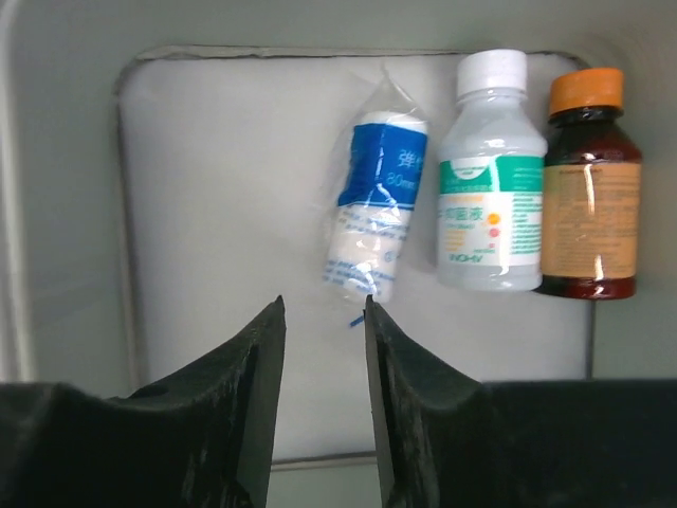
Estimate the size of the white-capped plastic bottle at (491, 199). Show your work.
Actual size ≈ 10.0 cm
Edges: (490, 290), (494, 50)
Size in pixels = √((494 - 490)² + (290 - 50)²) = 240 px
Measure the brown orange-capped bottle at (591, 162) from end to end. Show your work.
Actual size ≈ 9.8 cm
Edges: (585, 299), (596, 69)
Size in pixels = √((596 - 585)² + (299 - 69)²) = 230 px
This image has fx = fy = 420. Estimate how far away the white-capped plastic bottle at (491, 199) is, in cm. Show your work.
Distance from the camera = focal length · actual size / size in pixels = 420 · 10.0 / 240 = 17.5 cm
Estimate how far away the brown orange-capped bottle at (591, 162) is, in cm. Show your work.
Distance from the camera = focal length · actual size / size in pixels = 420 · 9.8 / 230 = 17.9 cm
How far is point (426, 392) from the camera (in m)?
0.070
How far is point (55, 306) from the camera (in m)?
0.139
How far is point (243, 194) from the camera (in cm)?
20.0
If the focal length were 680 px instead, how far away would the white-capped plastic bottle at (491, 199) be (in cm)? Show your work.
Distance from the camera = focal length · actual size / size in pixels = 680 · 10.0 / 240 = 28.3 cm
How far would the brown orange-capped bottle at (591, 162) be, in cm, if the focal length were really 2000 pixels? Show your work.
Distance from the camera = focal length · actual size / size in pixels = 2000 · 9.8 / 230 = 85.2 cm
